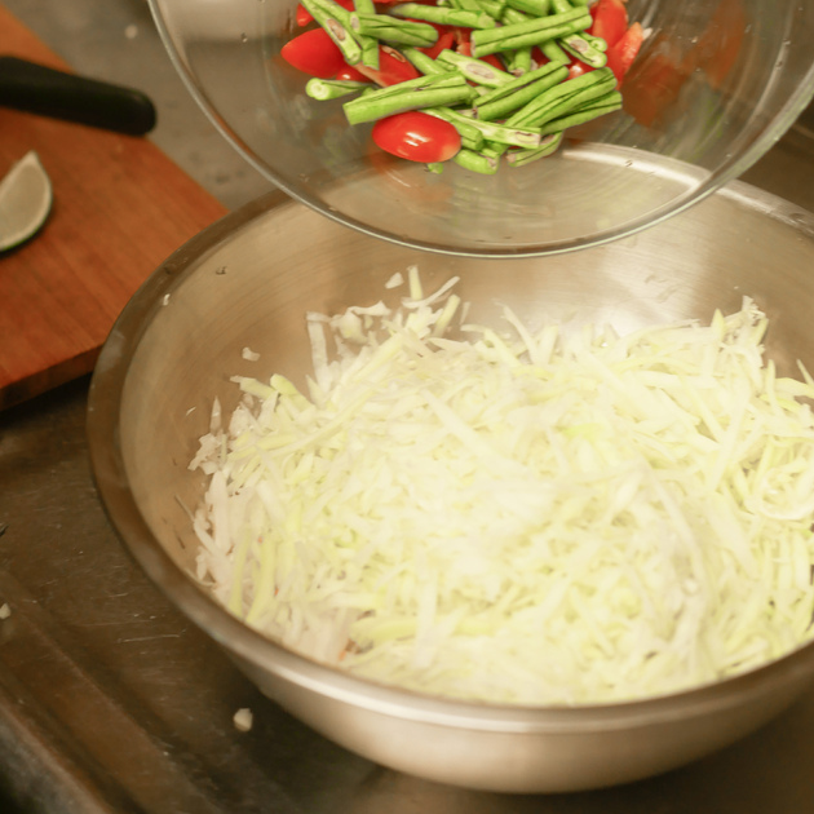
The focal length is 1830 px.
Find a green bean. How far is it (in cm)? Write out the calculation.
Pixel: (403, 100)
Endpoints: (343, 110), (470, 85)
Size in pixels = √((470 − 343)² + (110 − 85)²) = 129 px
Physical size ≈ 5.2 cm
Depth = focal length × physical size / size in pixels = 1830 × 5.2 / 129 = 73.8 cm
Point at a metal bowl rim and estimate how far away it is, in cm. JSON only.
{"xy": [531, 717], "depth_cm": 54.9}
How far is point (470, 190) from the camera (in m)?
0.73
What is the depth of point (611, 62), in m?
0.76
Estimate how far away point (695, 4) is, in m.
0.76
